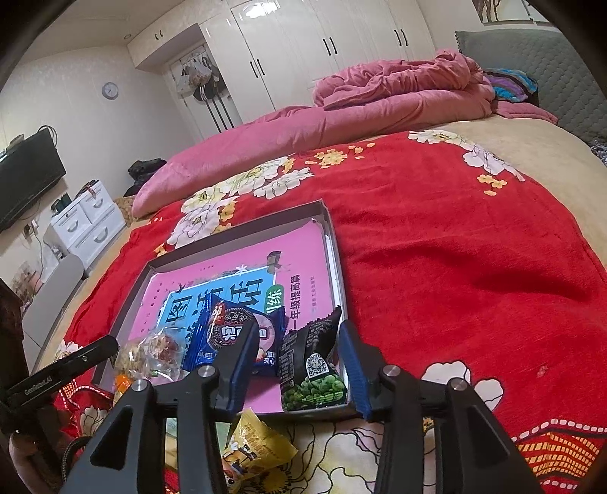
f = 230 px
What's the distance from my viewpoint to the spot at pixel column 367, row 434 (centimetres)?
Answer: 10.8 cm.
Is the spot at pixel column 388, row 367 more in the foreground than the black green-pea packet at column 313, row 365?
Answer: Yes.
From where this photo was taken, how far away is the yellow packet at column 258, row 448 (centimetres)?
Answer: 9.9 cm.
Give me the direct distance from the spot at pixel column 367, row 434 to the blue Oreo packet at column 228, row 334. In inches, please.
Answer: 4.6 in.
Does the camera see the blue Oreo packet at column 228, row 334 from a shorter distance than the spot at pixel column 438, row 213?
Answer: Yes.
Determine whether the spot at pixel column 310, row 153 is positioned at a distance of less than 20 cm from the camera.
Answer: No.
